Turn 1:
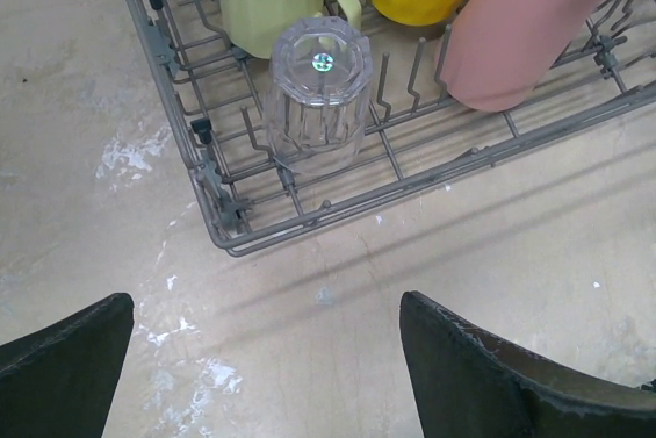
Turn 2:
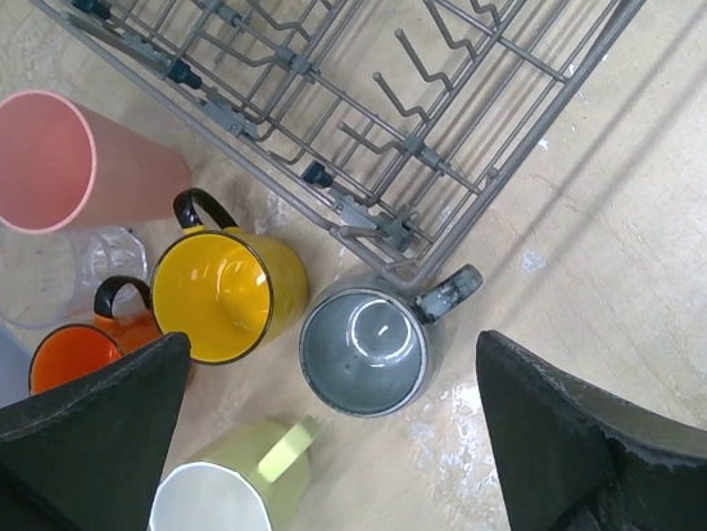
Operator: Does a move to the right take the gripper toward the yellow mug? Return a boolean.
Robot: False
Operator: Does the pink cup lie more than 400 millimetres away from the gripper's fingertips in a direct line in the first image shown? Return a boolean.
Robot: False
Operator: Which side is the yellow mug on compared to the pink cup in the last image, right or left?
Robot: Right
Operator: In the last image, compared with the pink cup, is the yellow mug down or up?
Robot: Down
